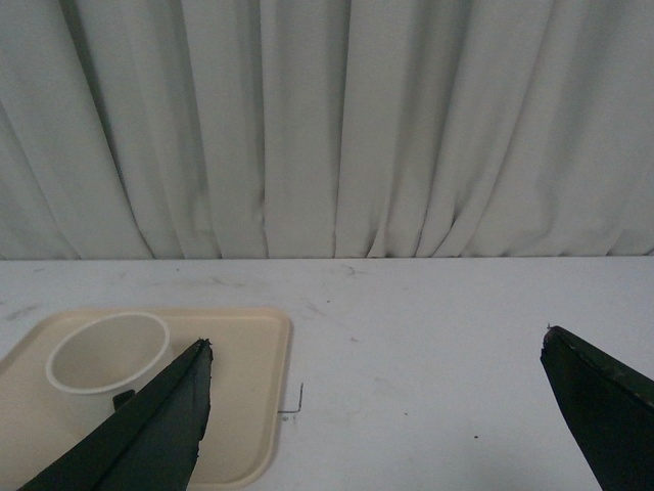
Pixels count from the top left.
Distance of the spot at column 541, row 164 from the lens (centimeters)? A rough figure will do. The spot at column 541, row 164 sits about 52 centimeters away.
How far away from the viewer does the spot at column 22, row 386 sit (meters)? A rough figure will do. It's 0.42 meters away.
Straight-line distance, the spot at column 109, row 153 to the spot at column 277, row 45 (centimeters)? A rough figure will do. roughly 25 centimeters
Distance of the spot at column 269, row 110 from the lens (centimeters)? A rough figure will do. Its depth is about 46 centimeters.
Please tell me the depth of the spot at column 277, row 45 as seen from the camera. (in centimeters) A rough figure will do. It's about 42 centimeters away.
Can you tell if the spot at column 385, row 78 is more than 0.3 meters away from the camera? yes
